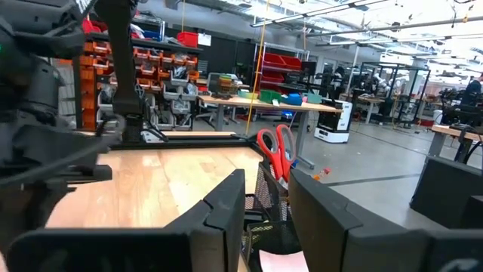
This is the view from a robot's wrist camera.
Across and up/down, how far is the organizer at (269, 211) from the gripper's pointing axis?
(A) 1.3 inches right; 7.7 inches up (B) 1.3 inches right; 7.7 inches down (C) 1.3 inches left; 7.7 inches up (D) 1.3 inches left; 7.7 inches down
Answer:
B
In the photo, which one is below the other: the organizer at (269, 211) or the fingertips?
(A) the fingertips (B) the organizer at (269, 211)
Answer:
B
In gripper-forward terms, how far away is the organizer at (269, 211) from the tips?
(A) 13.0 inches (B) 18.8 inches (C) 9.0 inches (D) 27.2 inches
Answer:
C
